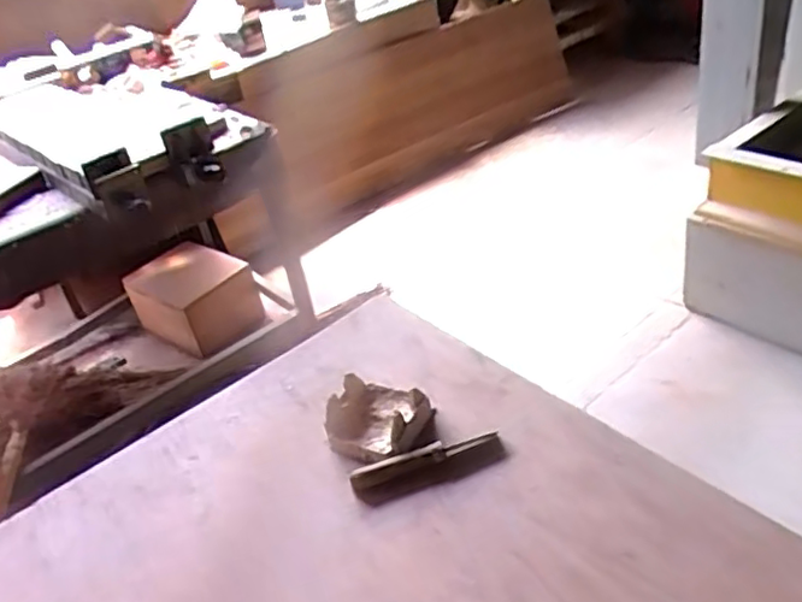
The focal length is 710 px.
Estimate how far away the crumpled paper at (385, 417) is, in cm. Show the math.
Endpoints: (324, 414), (434, 413)
Actual size ≈ 14.0 cm
Size in pixels = sqrt((434 - 324)^2 + (414 - 413)^2) = 110 px
Distance = focal length * actual size / size in pixels = 710 * 14.0 / 110 = 90.4 cm
